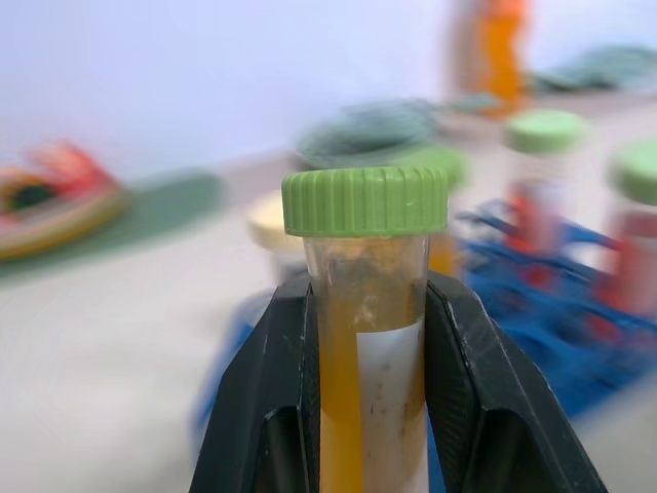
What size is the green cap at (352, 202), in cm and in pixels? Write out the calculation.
True size: about 3.2 cm
Edge pixels: (284, 205), (446, 199)
Size in pixels = sqrt((446 - 284)^2 + (205 - 199)^2) = 162 px
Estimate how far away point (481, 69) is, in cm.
57.5
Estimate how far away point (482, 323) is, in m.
0.072
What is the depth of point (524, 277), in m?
0.220
